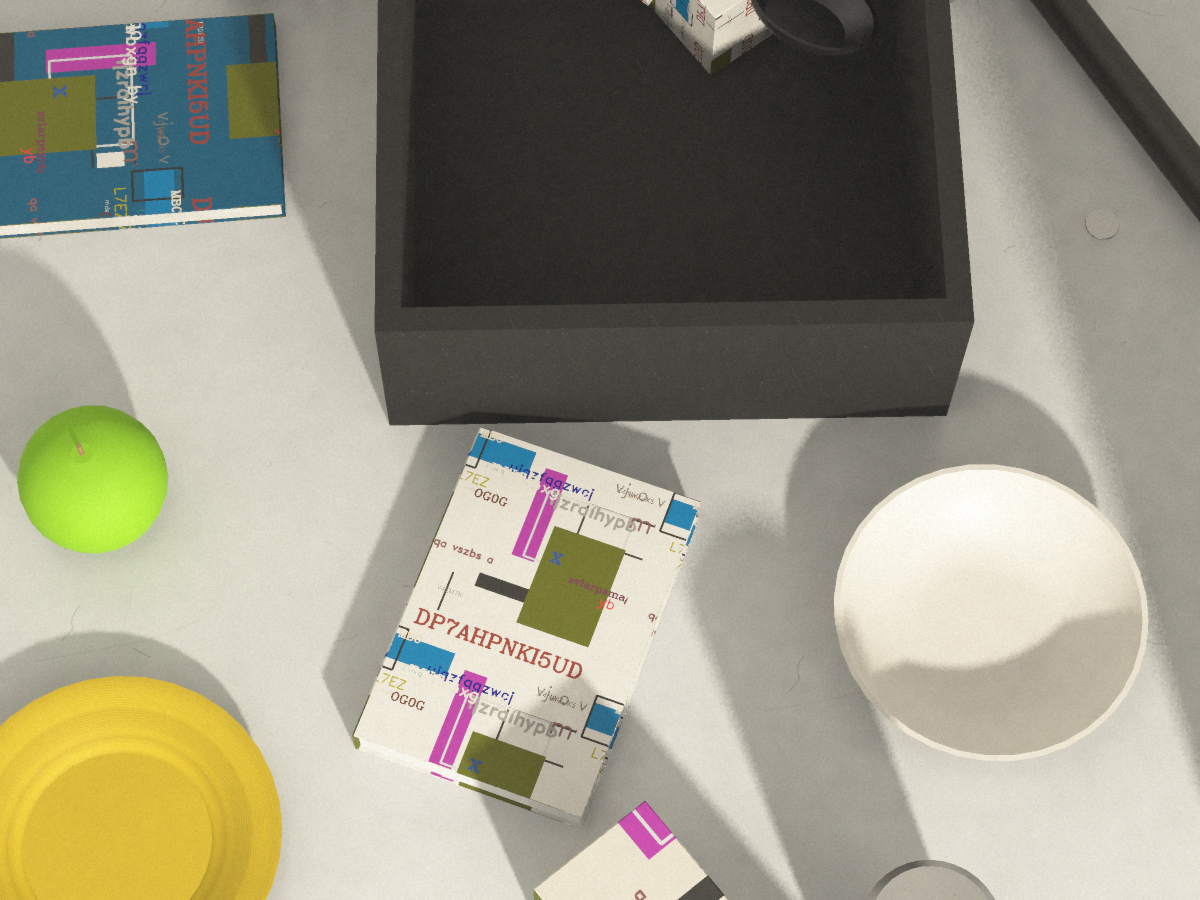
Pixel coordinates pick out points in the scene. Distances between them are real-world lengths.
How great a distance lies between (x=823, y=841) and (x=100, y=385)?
459 mm

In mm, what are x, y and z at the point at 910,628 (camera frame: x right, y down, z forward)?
(162, 93, 1500)

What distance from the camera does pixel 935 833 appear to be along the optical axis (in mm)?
1463

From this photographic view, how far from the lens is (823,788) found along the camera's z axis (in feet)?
4.828

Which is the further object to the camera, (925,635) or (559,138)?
(559,138)

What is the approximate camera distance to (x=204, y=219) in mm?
1592

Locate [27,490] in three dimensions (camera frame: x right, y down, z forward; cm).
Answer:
(-29.3, 2.1, 147.2)

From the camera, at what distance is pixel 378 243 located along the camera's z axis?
4.774 feet

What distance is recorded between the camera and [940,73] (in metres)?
1.494

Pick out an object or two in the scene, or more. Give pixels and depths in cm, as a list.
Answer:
- bowl (991, 612): 150.4 cm

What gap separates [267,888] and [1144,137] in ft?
2.072

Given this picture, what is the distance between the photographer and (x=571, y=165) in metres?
1.605

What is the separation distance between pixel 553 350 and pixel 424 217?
0.553 feet

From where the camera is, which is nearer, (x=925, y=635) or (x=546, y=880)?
(x=546, y=880)

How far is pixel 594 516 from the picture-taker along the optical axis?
1.502m

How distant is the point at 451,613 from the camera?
1482 mm

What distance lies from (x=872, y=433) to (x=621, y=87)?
249mm

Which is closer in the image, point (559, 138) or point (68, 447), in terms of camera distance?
point (68, 447)
